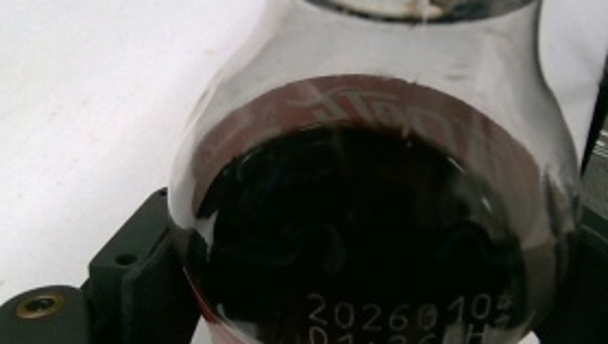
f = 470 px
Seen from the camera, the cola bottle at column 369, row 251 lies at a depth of 0.064 m.
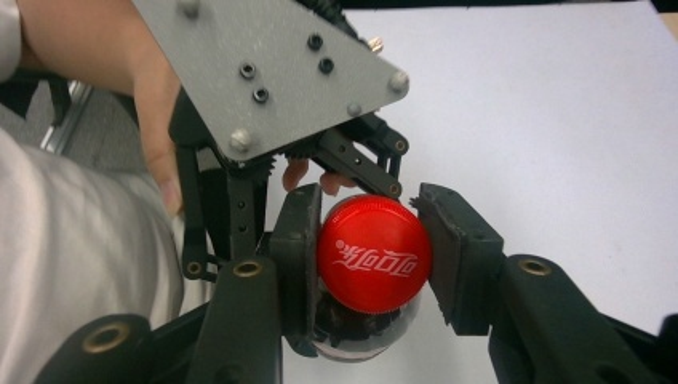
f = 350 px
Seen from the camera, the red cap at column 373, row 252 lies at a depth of 0.087 m.
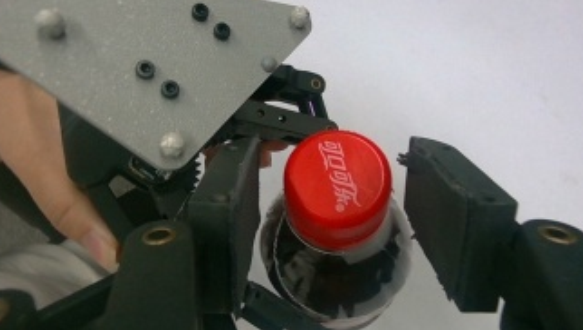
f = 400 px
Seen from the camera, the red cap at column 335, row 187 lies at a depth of 0.110 m.
